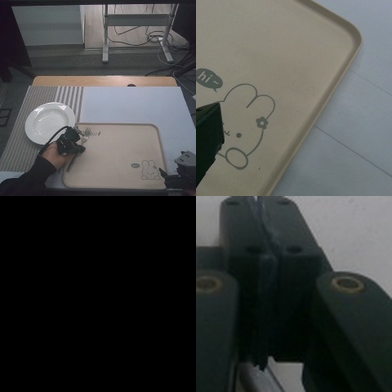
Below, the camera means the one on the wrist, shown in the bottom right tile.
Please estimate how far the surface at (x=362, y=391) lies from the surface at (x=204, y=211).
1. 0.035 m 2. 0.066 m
2.
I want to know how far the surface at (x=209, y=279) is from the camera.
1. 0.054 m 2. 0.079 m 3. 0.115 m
2.
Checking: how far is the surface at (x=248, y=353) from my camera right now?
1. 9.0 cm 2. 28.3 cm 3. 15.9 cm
1.
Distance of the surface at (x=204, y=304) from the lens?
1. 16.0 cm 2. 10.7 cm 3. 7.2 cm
3.
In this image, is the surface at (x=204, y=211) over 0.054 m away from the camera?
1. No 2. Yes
2.
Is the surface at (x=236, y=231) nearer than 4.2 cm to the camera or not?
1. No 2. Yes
1.
